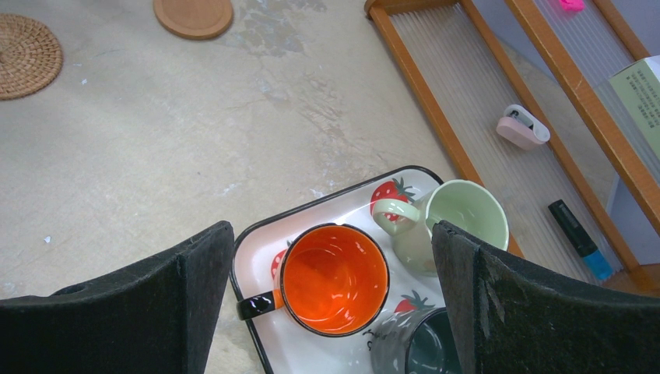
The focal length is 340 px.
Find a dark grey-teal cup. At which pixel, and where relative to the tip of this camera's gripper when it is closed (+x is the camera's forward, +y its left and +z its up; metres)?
[424, 347], offset (0.198, -0.093, -0.144)

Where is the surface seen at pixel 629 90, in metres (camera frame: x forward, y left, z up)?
(0.317, -0.278, 0.097)

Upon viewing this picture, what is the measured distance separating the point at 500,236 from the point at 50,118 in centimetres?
45.1

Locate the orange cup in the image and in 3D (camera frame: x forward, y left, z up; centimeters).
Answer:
[335,279], at (33.7, 0.0, -8.6)

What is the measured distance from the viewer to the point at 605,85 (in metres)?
0.33

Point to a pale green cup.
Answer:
(459, 219)

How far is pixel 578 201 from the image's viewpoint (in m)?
0.46

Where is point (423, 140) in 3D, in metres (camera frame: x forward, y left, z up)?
(0.441, -0.114, 0.068)

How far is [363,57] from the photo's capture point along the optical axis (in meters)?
0.46

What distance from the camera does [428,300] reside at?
1.216 feet

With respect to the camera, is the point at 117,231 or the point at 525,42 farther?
the point at 525,42

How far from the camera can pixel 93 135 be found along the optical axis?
0.33m

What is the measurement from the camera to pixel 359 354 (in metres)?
0.33

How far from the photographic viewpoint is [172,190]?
337mm

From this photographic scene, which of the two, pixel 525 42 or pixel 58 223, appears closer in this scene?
pixel 58 223

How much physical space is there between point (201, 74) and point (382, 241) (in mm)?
280

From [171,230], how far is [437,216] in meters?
0.27

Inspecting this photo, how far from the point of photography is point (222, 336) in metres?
0.31

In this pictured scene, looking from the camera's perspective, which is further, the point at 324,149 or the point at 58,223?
the point at 324,149

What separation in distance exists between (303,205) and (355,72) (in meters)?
0.20

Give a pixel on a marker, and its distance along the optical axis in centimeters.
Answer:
[576,238], 41.7 centimeters

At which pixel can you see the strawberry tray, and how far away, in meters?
[327,200], 0.363 meters
